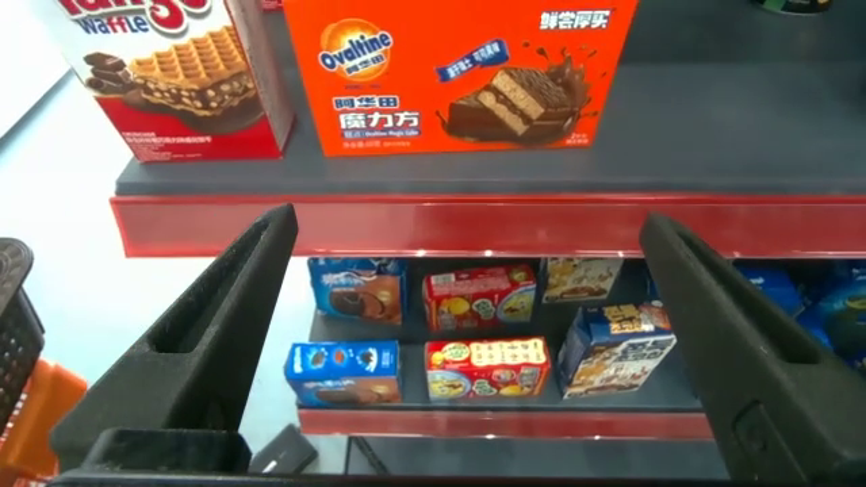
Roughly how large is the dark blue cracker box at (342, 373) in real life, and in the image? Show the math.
Physical size ≈ 12.9 cm
Edge pixels: (286, 375), (397, 373)
Size in the image = √((397 - 286)² + (375 - 373)²) = 111 px
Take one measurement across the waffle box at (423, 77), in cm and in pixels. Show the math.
Physical size ≈ 16.6 cm
Edge pixels: (303, 77), (613, 77)
Size in the image = 613 - 303 = 310 px
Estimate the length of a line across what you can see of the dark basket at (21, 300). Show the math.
Physical size ≈ 10.9 cm
Edge pixels: (21, 244), (21, 394)
Size in the image = 394 - 244 = 150 px
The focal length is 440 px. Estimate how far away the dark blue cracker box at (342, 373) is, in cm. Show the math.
Distance = focal length × physical size / size in the image = 440 × 12.9 / 111 = 51.1 cm
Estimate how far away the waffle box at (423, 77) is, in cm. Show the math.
Distance = focal length × physical size / size in the image = 440 × 16.6 / 310 = 23.6 cm
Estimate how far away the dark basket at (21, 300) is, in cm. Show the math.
Distance = focal length × physical size / size in the image = 440 × 10.9 / 150 = 32.0 cm
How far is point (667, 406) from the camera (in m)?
0.55
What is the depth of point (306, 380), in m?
0.51
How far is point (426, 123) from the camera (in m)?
0.26
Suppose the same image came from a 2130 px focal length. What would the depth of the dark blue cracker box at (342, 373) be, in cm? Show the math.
Distance = focal length × physical size / size in the image = 2130 × 12.9 / 111 = 247.5 cm
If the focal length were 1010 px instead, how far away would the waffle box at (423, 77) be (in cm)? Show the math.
Distance = focal length × physical size / size in the image = 1010 × 16.6 / 310 = 54.1 cm
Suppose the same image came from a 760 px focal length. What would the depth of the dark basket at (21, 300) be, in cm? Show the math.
Distance = focal length × physical size / size in the image = 760 × 10.9 / 150 = 55.2 cm
